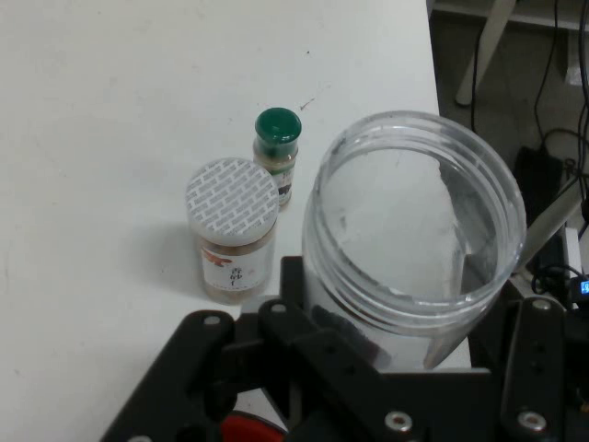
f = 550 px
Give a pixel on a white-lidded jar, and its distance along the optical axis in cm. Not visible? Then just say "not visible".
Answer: (233, 231), 36.4 centimeters
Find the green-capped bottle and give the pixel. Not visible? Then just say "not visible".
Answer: (277, 146)
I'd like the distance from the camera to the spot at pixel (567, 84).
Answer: Around 138.5 centimeters.
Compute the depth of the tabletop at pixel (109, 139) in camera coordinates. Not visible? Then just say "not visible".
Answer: Around 54.2 centimeters.
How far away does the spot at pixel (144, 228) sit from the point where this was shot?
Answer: Around 49.3 centimeters.
